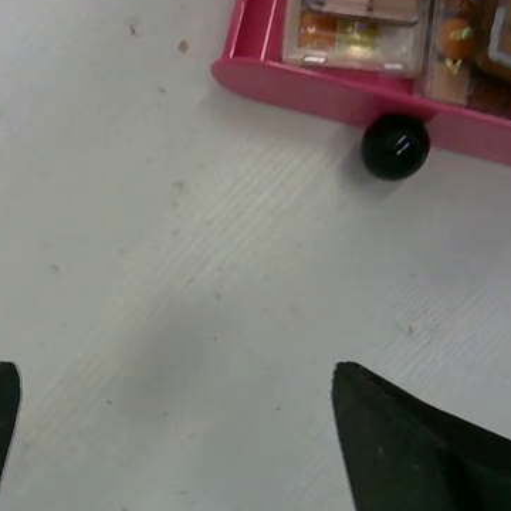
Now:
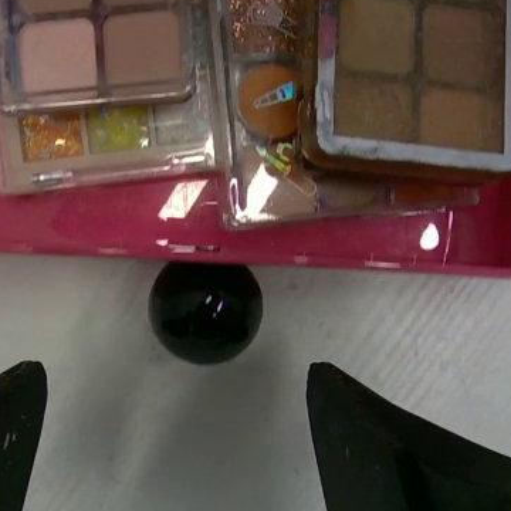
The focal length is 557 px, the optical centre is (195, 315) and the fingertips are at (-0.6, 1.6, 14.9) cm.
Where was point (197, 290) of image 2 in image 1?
[397, 133]
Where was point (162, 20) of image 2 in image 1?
out of view
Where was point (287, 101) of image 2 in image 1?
[464, 39]
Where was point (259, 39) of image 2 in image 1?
[457, 1]
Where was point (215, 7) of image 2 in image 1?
out of view
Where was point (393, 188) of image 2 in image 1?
out of view
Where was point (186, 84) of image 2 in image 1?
[415, 16]
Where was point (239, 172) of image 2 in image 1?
[428, 72]
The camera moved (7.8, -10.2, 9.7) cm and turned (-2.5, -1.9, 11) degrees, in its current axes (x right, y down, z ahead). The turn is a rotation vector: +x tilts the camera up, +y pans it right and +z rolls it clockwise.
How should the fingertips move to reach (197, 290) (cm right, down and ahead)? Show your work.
Match in image 1: (397, 133)
Lens distortion: small
With the camera's turn undone = (397, 133) rotated by (2.5, 1.9, -11) degrees = (380, 65)
Disparity in y = 65 − 290 = -225 px
Pixels from centre = 65 − 315 = -250 px
Depth = (focal length × move down − pixels from centre × move ahead) ÷ disparity = (557 × (-10.2) − (-250) × 9.7) ÷ (-225) = (-5681.4 − (-2425)) ÷ (-225) = -3256.4 ÷ (-225) = 14.5 cm
Right of the camera = (x − centre x) × depth ÷ focal length = (197 − 195) × 14.5 ÷ 557 = 0.1 cm
Down from the camera = (y − centre y) × depth ÷ focal length = (290 − 315) × 14.5 ÷ 557 = -0.7 cm
Offset = (right, down, depth) − fingertips = (0.1, -0.7, 14.5) − (-0.6, 1.6, 14.9) = (0.7, -2.3, -0.4) cm
Between the fingers? maybe
